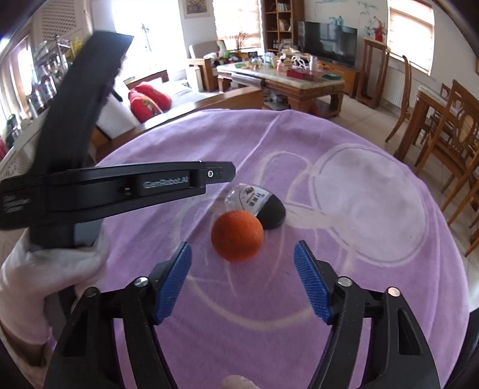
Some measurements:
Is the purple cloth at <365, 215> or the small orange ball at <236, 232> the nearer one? the small orange ball
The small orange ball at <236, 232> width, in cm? approx. 3.9 cm
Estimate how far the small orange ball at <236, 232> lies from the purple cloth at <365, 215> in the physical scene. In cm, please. approx. 12.9 cm
